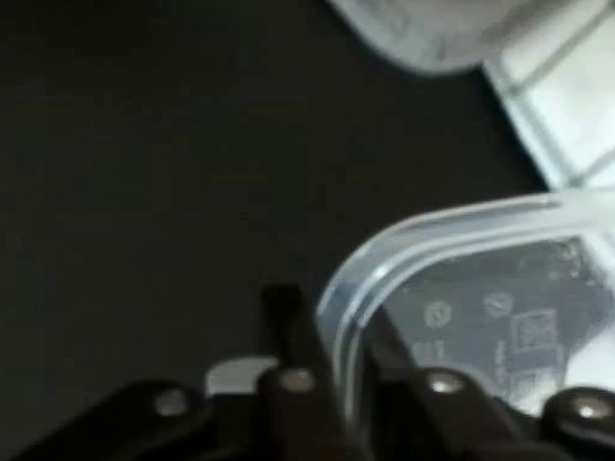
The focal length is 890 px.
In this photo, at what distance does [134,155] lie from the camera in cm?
25.4

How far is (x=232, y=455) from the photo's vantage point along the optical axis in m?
0.119

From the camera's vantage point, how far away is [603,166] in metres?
0.289

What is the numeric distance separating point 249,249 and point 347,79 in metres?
0.060

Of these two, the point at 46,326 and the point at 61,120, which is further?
the point at 46,326

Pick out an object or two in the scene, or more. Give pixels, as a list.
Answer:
- clear box (505, 309)

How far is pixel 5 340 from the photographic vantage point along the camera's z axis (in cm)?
26.6

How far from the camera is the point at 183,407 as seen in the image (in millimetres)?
119

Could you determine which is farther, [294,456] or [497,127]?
[497,127]

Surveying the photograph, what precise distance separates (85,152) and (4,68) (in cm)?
3.3

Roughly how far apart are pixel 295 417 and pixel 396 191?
18.5cm

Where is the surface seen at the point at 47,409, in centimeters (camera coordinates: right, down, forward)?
(-8.6, 5.9, 28.3)

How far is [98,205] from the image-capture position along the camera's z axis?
0.842 ft

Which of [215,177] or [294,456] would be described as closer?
[294,456]

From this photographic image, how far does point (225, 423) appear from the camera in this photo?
0.123 meters

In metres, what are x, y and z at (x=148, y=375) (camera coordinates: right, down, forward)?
(-0.053, 0.048, 0.290)

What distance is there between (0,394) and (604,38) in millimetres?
211

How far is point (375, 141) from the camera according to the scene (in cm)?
27.9
